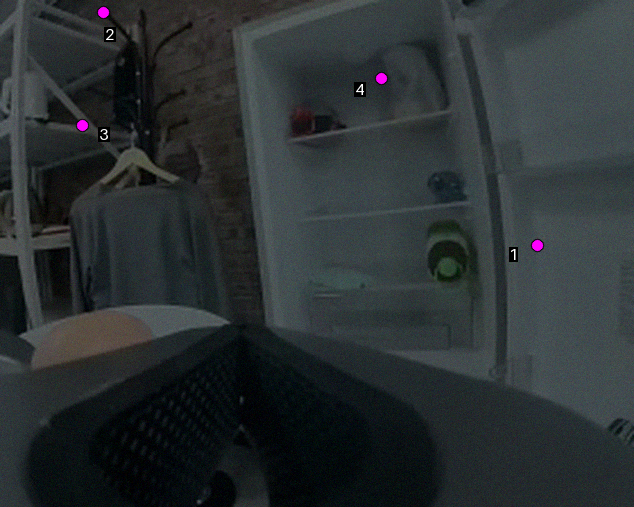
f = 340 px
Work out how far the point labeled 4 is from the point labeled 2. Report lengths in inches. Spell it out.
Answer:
sixty-five inches
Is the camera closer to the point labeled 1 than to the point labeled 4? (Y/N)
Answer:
Y
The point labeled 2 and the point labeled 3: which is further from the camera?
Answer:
the point labeled 2
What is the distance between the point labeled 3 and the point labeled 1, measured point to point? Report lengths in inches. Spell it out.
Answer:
fifty-nine inches
